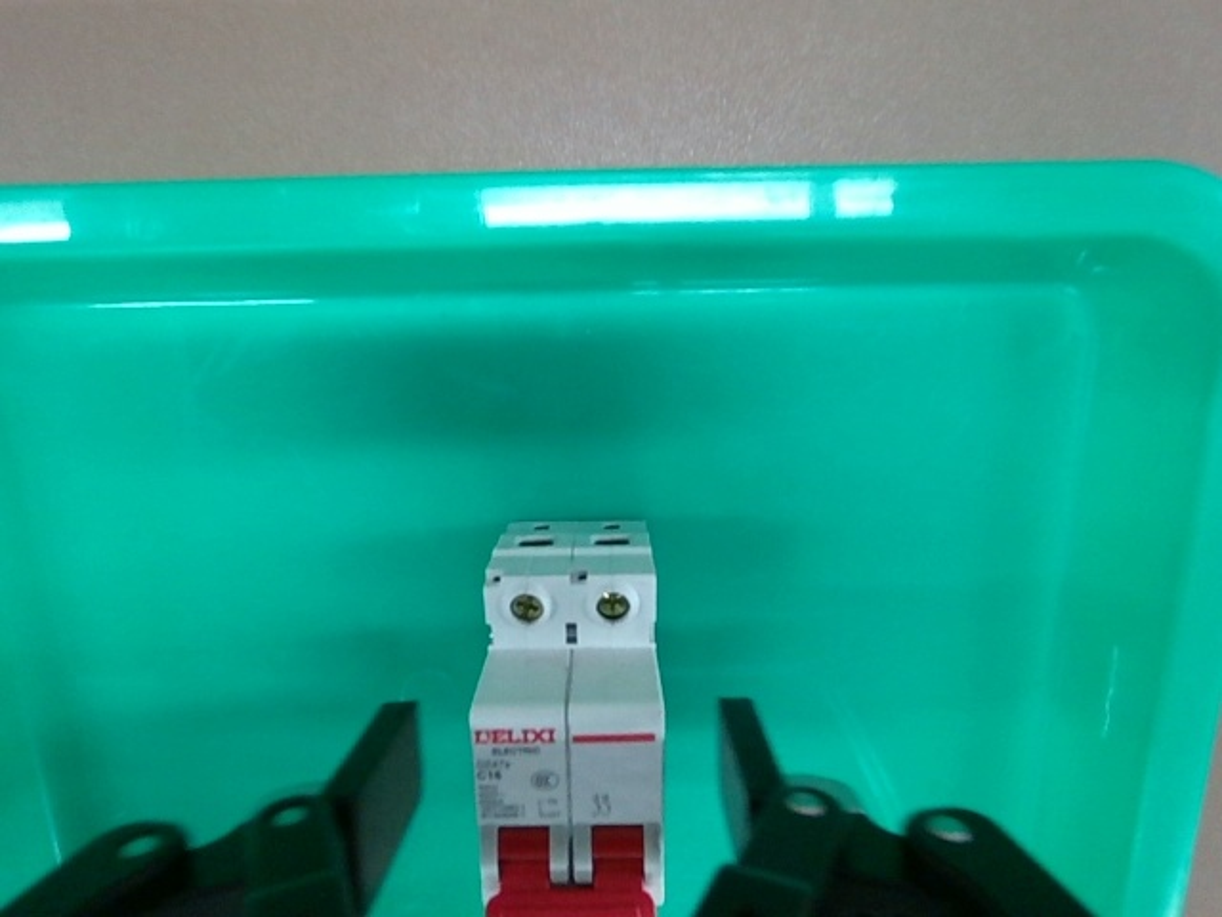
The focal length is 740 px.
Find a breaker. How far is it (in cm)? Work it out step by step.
Position in the image: (566, 707)
Edge pixels: (470, 719), (663, 719)
Size in the image = 663 - 470 = 193 px
True size: about 3.5 cm
Distance from the camera = focal length * true size / size in the image = 740 * 3.5 / 193 = 13.4 cm
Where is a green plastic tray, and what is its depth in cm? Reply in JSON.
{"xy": [902, 409], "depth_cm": 18.5}
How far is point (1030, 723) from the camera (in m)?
0.204
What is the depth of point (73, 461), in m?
0.186
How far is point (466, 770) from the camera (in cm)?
20.9
